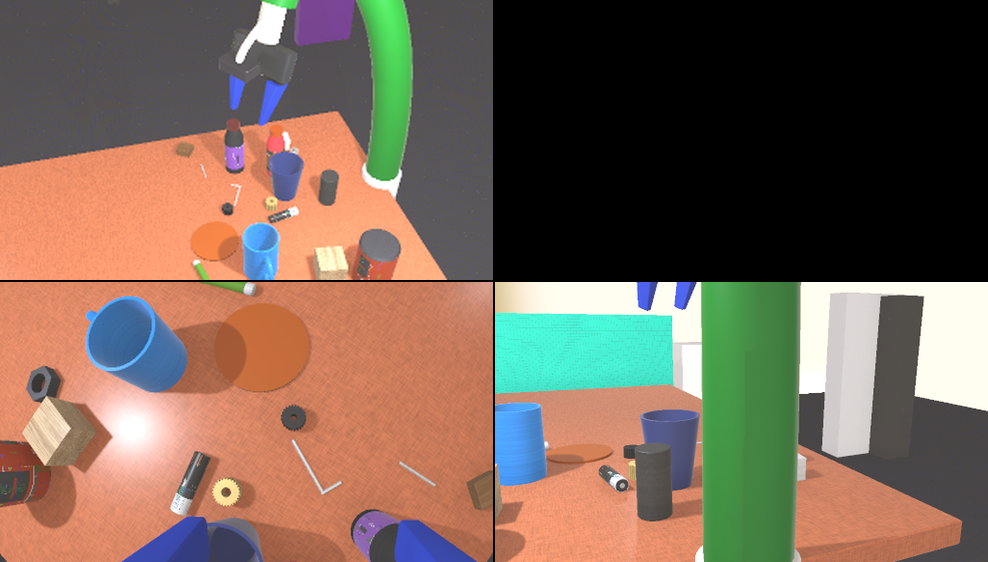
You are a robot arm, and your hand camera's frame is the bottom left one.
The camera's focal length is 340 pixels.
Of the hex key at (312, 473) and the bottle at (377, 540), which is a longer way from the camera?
the hex key
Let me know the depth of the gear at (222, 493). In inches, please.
12.9in
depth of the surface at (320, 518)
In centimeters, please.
32.9cm
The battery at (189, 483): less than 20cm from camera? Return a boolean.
false
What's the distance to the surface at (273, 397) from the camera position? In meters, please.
0.349m
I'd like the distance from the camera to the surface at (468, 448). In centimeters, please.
31.7cm
